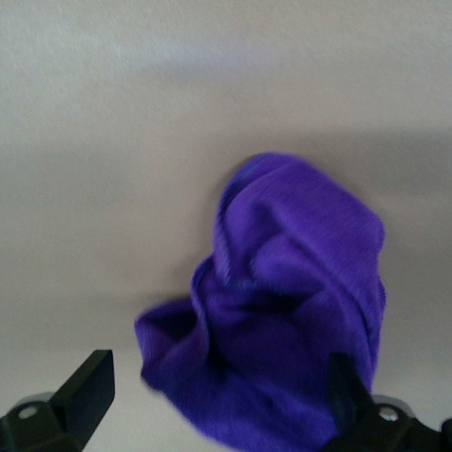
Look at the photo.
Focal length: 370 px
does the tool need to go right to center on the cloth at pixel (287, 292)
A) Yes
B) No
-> A) Yes
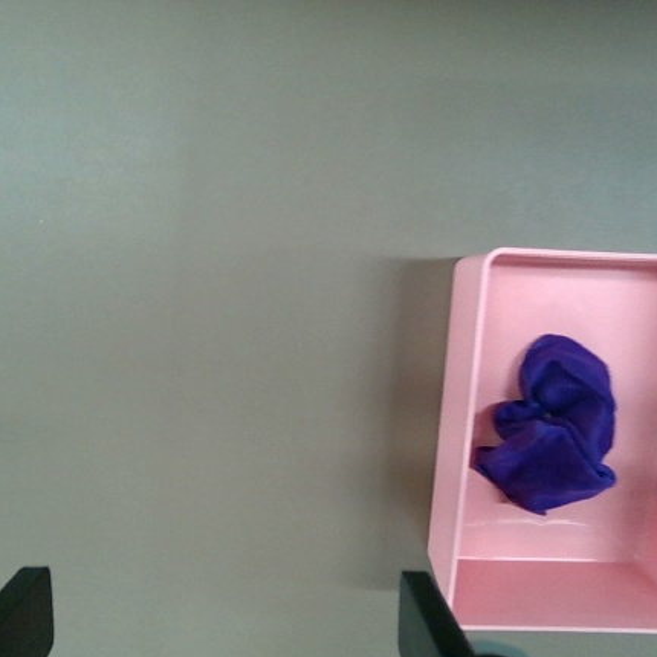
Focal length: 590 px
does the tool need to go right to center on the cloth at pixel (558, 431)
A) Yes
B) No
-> A) Yes
